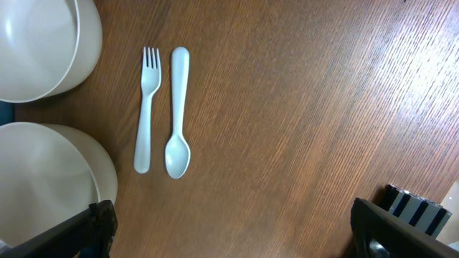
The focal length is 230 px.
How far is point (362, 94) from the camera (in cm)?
26.4
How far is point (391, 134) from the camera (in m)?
0.266
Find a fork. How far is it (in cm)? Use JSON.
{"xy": [150, 82], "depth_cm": 29.0}
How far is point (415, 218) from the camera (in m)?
0.260
